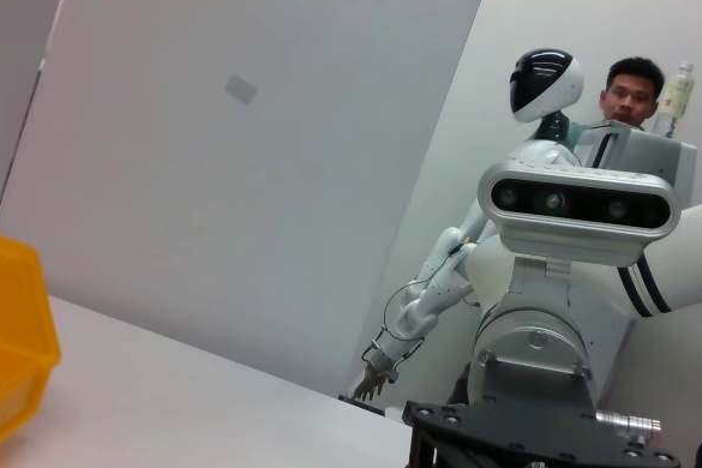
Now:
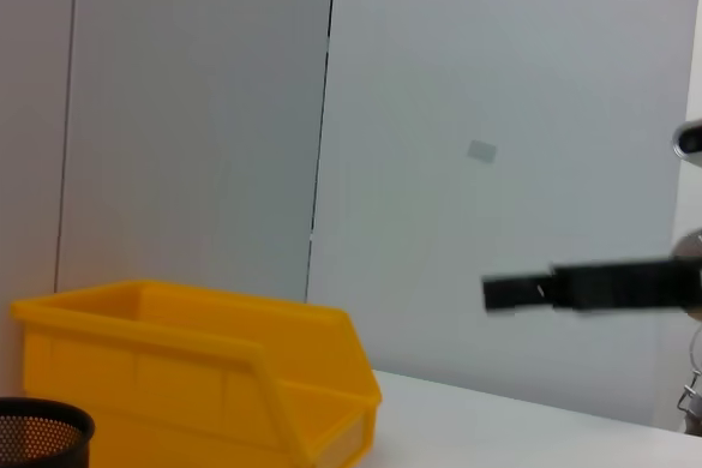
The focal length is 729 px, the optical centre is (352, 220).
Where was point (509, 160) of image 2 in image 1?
[267, 106]
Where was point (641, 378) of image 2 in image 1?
[342, 350]
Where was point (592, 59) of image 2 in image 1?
[372, 25]
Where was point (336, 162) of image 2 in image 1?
[69, 55]
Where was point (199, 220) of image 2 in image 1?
out of view
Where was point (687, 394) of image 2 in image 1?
[372, 347]
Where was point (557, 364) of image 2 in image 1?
[267, 324]
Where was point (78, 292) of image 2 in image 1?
out of view
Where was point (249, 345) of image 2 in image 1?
out of view
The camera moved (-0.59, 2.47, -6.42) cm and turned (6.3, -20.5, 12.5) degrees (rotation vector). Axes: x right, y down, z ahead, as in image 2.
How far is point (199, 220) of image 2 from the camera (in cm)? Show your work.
In image 1: out of view, so can't triangulate
Depth ≈ 67.6 cm
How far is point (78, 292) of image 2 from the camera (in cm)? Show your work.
In image 1: out of view, so can't triangulate
Depth ≈ 53.5 cm
